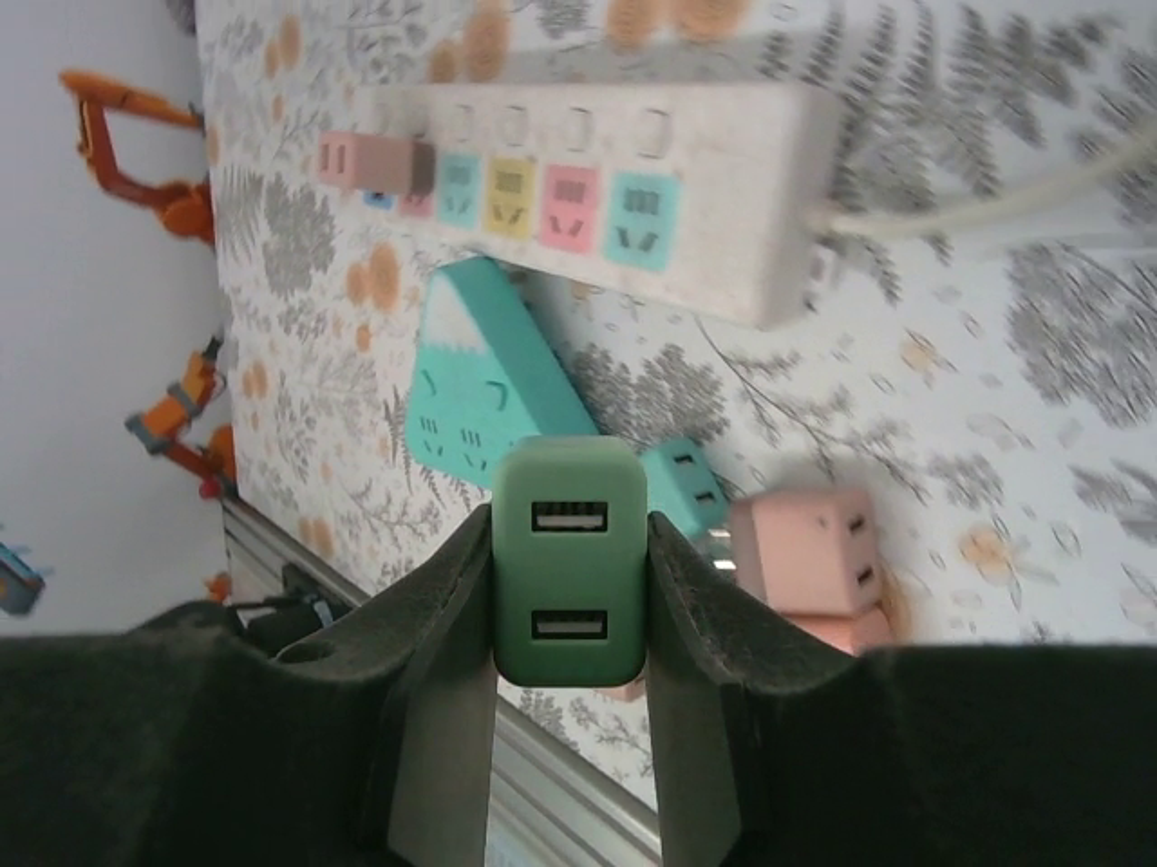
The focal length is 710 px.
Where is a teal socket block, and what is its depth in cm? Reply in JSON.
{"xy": [568, 510], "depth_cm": 11.6}
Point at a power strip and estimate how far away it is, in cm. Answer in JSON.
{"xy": [673, 194], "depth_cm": 25.7}
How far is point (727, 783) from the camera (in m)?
0.067
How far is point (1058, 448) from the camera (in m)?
0.205
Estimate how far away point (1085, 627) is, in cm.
20.6
